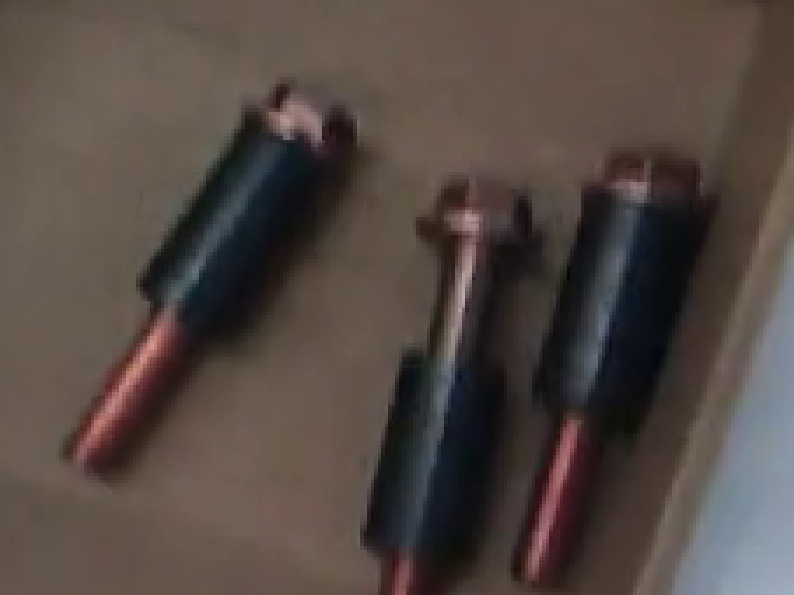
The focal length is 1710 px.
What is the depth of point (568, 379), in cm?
26.9
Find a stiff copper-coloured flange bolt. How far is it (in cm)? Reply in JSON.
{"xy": [445, 425], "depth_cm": 27.3}
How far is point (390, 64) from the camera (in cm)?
29.0
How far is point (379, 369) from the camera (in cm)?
28.5
